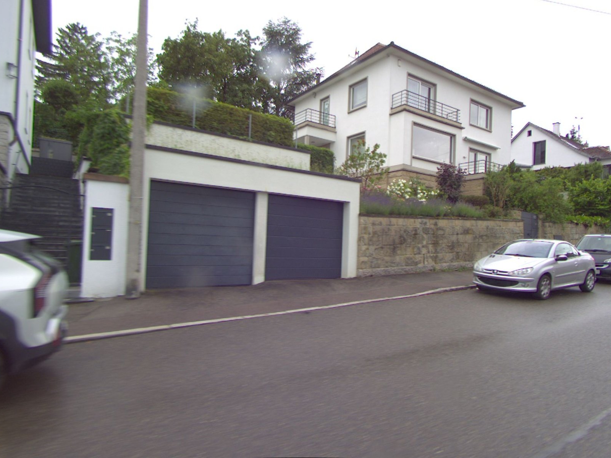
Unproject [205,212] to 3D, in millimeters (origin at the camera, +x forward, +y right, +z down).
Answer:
(9225, -2464, -382)

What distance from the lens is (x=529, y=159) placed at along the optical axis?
35674 millimetres

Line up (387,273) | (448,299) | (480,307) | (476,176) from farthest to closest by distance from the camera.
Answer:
(476,176), (387,273), (448,299), (480,307)

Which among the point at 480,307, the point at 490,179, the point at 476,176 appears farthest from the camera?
the point at 476,176

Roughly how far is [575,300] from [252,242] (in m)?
7.60

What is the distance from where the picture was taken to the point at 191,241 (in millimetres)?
8979

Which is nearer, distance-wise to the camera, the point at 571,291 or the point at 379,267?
the point at 571,291

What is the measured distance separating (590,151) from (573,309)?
109 feet

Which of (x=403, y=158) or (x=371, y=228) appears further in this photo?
(x=403, y=158)

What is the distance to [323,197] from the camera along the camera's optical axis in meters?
11.2

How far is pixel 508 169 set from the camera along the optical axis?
20.1m

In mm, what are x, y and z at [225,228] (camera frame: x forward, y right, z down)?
(9493, -2032, -5)

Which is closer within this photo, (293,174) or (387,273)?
(293,174)

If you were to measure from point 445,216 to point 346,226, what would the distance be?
4.65 meters

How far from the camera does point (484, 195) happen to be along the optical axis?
18.2 meters

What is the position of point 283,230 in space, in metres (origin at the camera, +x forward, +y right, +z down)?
(10.50, -0.61, 0.04)

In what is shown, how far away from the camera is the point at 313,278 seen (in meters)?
10.5

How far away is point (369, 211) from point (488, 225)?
268 inches

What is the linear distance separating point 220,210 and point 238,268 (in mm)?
1533

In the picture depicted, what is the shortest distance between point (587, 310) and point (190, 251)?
852cm

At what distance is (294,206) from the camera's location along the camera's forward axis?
10682 mm

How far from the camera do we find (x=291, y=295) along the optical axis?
8167 millimetres

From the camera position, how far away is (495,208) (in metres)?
16.4
